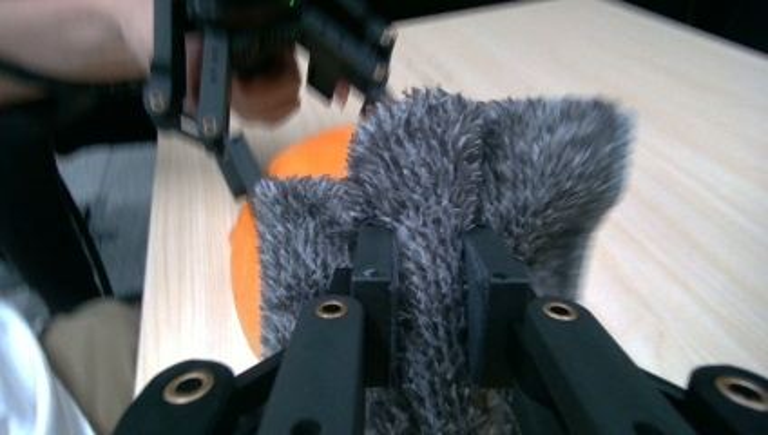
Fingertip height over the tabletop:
4.0 inches.
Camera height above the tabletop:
7.3 inches.
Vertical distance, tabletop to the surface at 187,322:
0.0 inches.
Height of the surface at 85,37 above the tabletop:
4.0 inches.
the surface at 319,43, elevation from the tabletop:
4.5 inches.
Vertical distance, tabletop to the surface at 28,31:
4.2 inches.
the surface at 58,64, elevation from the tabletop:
3.3 inches.
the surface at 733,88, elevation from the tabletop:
0.0 inches.
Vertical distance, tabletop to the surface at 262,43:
4.5 inches.
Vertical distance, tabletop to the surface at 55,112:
1.6 inches.
